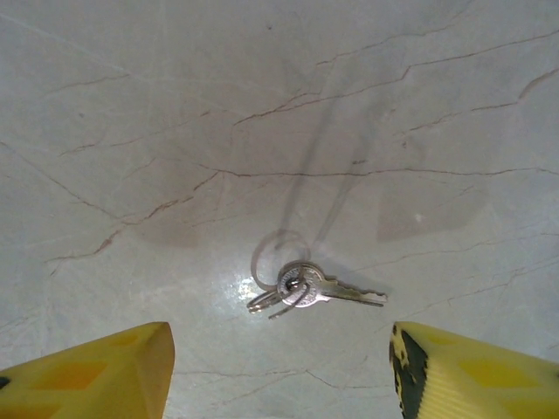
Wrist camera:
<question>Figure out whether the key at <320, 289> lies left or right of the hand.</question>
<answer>right</answer>
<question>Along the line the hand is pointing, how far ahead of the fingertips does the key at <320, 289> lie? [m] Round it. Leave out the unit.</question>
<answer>0.03</answer>
